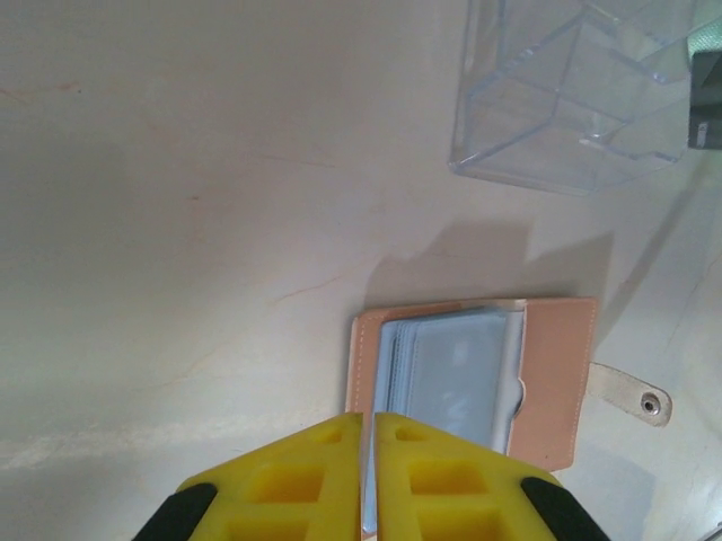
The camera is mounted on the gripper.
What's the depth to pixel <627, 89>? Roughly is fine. about 0.25 metres
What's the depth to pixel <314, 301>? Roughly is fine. about 0.16 metres
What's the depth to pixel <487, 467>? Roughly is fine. about 0.07 metres
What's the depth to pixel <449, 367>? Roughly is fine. about 0.19 metres
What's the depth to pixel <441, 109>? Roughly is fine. about 0.18 metres
